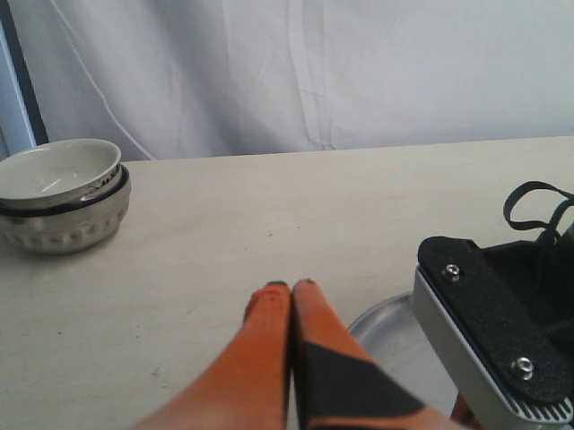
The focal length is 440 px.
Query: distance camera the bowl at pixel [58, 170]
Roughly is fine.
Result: 49 cm
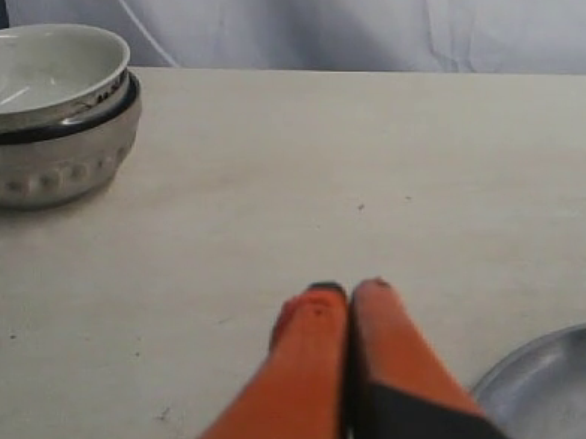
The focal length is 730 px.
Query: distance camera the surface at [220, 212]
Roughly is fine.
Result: 48 cm
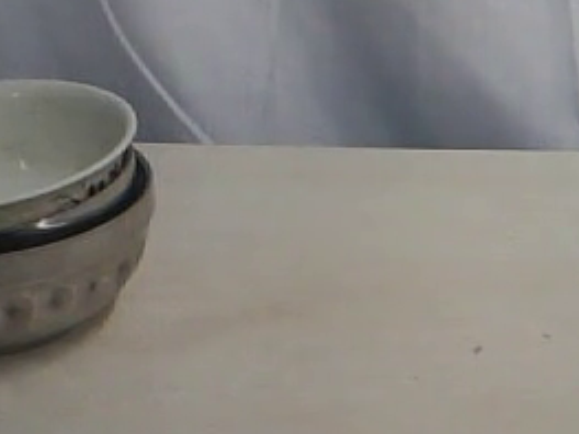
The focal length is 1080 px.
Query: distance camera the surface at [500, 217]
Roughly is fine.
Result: 60 cm
